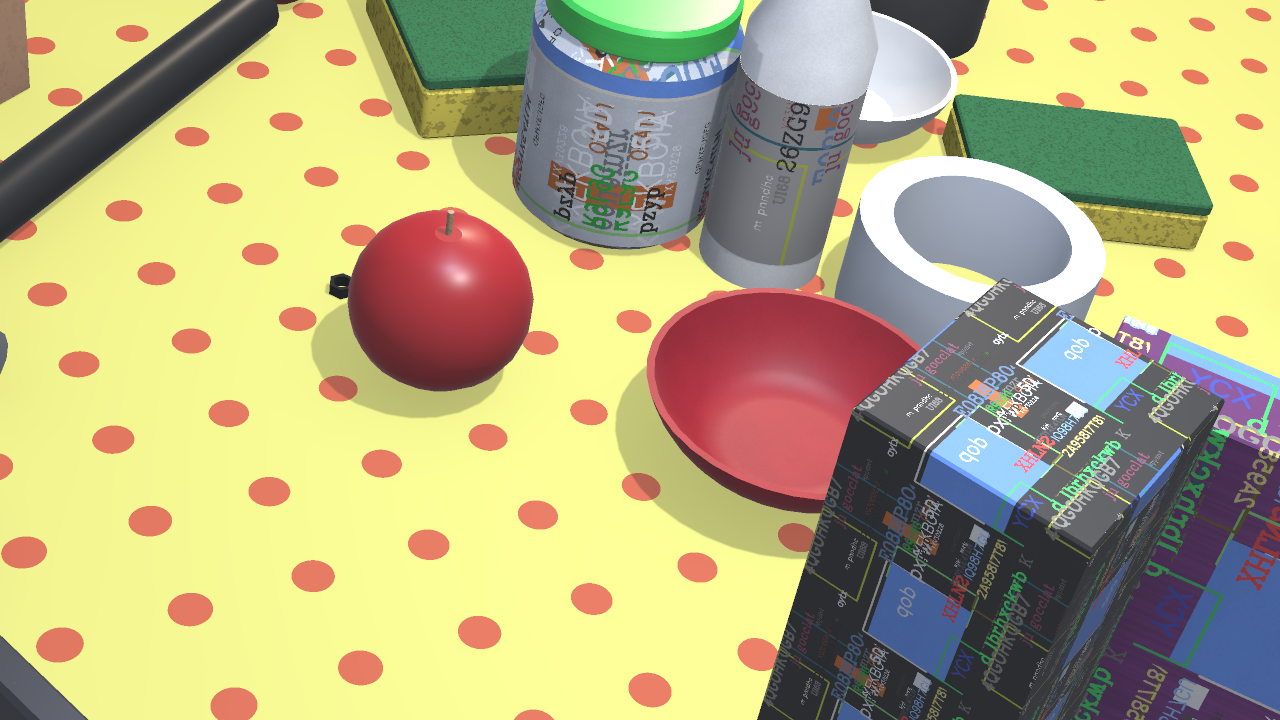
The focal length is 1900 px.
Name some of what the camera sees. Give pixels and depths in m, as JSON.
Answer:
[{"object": "sponge", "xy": [1092, 164], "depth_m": 0.886}, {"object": "nut", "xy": [337, 283], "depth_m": 0.776}]

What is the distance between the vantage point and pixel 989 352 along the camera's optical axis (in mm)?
502

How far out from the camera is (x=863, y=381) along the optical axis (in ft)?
2.501

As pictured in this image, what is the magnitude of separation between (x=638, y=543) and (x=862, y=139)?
0.923ft

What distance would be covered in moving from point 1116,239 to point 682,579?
0.318 meters

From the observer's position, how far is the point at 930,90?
3.048ft

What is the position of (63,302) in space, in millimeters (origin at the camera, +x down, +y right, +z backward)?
(-22, -225, -744)

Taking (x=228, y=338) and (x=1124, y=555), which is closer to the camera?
(x=1124, y=555)

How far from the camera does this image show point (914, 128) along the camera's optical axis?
35.21 inches

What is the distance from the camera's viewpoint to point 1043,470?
470 mm

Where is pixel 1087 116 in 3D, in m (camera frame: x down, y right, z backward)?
(-0.117, 0.216, -0.918)

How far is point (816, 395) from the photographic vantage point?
76.5 centimetres

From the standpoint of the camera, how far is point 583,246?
823 millimetres

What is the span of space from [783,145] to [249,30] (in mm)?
270

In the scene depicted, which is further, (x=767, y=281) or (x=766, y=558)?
(x=767, y=281)

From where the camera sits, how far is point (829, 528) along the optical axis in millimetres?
503

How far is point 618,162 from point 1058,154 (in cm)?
22.8

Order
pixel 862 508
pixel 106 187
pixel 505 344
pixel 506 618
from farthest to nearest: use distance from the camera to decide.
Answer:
pixel 106 187
pixel 505 344
pixel 506 618
pixel 862 508
